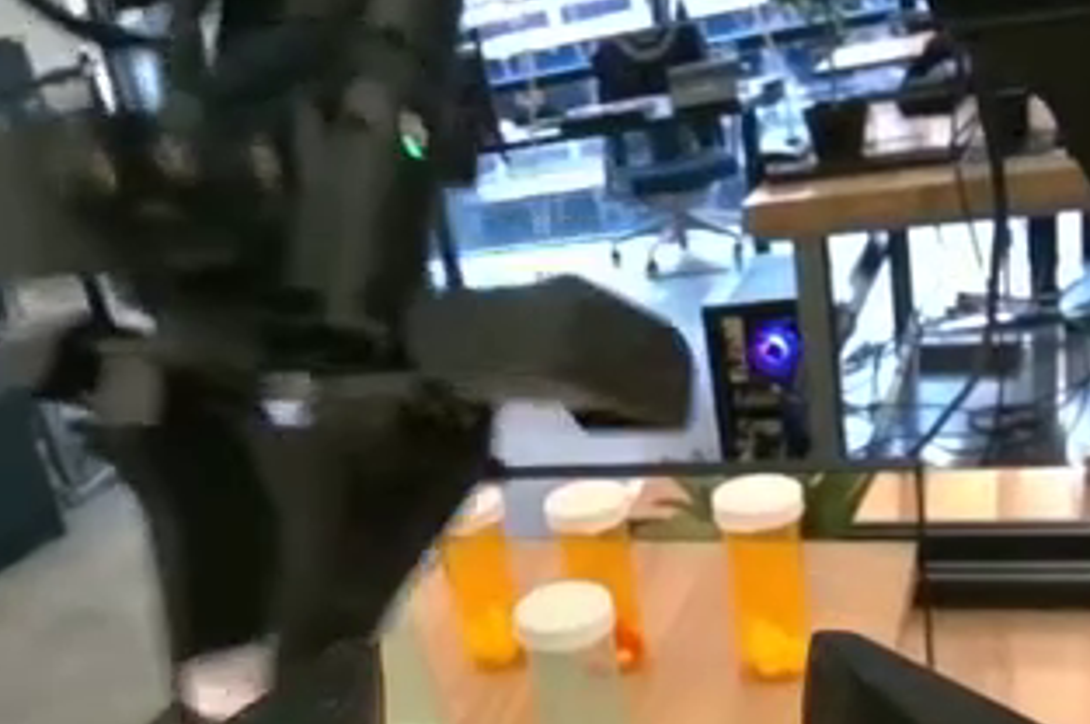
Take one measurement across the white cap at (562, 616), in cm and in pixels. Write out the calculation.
Physical span: about 2.6 cm
Edges: (513, 616), (611, 616)
Span in the image = 611 - 513 = 98 px
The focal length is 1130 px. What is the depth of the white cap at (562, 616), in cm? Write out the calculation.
Depth = focal length * physical span / span in the image = 1130 * 2.6 / 98 = 30.0 cm
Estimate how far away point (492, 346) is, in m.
0.196
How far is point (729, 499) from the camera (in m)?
0.340
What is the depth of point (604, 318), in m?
0.196
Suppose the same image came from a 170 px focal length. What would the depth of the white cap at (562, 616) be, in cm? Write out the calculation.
Depth = focal length * physical span / span in the image = 170 * 2.6 / 98 = 4.5 cm
